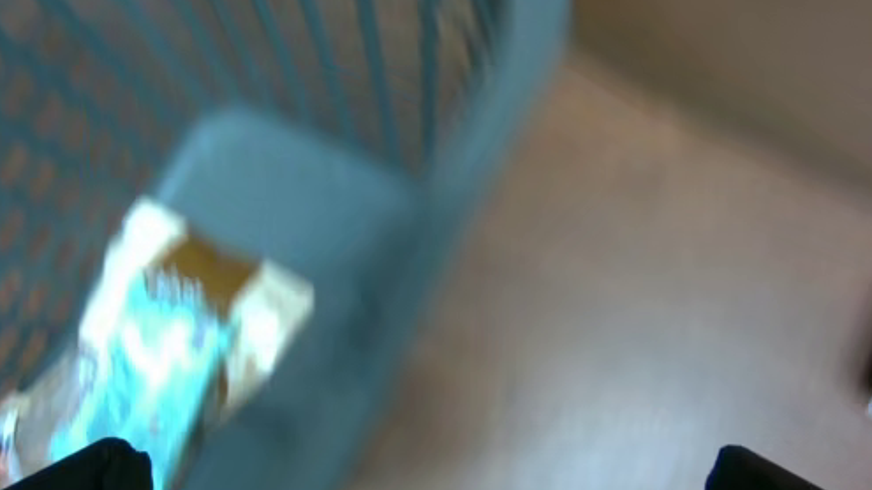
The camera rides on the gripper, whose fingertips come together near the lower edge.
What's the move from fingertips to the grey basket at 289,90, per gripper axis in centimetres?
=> left: 8.8 cm, up: 1.1 cm, forward: 32.9 cm
